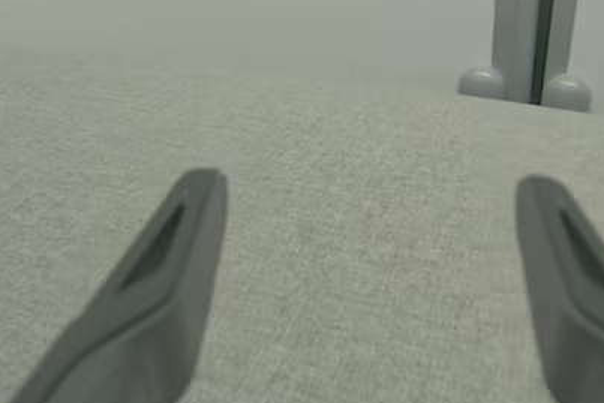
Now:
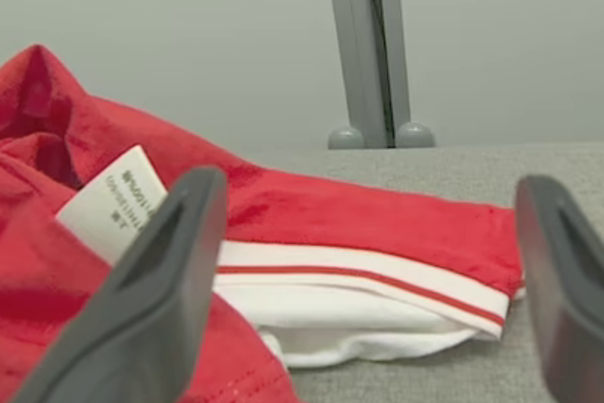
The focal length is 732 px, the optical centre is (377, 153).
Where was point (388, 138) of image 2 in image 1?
[534, 89]
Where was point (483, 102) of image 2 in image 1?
out of view
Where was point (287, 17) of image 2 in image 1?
out of view
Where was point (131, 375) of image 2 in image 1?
on the gripper
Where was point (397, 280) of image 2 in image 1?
out of view
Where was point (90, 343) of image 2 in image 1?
on the gripper
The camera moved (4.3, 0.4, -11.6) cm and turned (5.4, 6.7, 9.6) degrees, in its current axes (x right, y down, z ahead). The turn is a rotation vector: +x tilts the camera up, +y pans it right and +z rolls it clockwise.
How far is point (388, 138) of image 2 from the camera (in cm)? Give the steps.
Match in image 1: (534, 89)
Lens distortion: small
Corrected for the turn = (534, 89) rotated by (-5.4, -6.7, -9.6) degrees = (439, 141)
Shift in x = 439 - 388 = 51 px
Pixels from centre = 439 - 377 = 62 px
Depth = (focal length × move right - pixels from centre × move ahead) / shift = (732 × 4.3 - 62 × (-11.6)) / 51 = (3147.6 - (-719.2)) / 51 = 3866.8 / 51 = 75.8 cm
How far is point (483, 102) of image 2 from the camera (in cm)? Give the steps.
Match in image 1: out of view, so can't triangulate
Estimated depth ≈ 71.7 cm
